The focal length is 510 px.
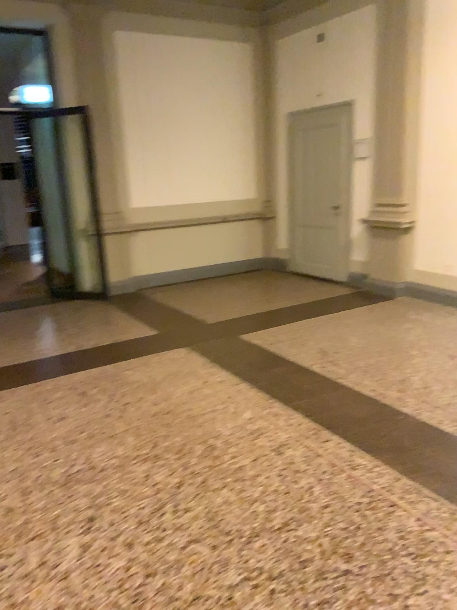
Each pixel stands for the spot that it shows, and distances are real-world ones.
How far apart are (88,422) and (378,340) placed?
2.53 metres

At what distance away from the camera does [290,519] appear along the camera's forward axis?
2203mm

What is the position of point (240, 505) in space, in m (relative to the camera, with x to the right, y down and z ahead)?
(0.06, 0.94, 2.31)

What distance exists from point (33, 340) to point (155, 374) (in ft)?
4.95

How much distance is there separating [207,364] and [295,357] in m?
0.71

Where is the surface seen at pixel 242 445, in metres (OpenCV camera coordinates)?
(0.08, 0.81, 2.81)

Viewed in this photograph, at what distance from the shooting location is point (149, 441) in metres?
2.90

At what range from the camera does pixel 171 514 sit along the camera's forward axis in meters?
2.27

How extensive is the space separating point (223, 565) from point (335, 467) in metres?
0.84

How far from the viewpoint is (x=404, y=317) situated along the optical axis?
4.96 metres

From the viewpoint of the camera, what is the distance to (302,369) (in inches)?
151

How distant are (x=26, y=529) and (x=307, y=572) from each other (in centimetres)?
122

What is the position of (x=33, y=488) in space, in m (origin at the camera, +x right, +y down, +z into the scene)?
(-0.96, 0.94, 2.50)

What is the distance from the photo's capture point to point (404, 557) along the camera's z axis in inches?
77.3

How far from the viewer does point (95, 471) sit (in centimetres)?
262

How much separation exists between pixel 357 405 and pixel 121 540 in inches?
67.4

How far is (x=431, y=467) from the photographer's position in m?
2.53

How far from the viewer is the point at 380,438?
111 inches
